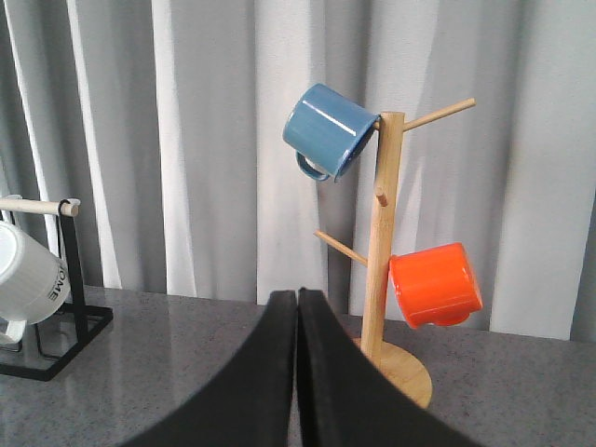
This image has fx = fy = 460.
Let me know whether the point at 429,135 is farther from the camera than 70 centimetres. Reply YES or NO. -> NO
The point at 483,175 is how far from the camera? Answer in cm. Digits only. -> 55.8
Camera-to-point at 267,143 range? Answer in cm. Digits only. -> 59.5
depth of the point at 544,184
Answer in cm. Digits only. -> 52.2
